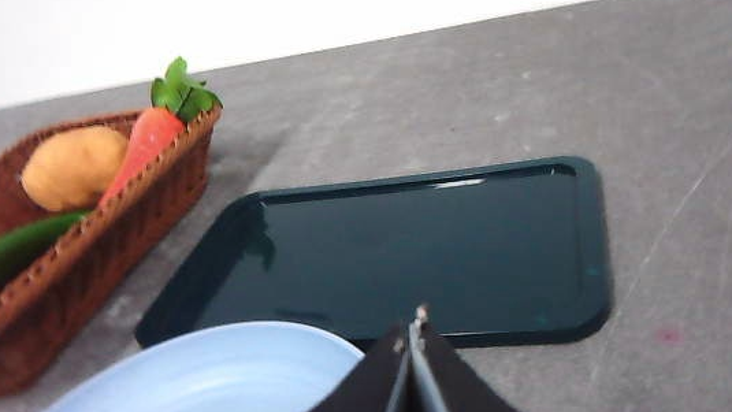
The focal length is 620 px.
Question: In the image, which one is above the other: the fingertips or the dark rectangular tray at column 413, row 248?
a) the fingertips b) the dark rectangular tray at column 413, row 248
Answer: b

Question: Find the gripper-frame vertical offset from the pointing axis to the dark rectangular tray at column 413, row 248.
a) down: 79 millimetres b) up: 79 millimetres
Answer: a

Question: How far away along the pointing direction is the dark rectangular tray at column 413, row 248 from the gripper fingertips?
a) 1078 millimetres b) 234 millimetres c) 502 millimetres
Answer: b

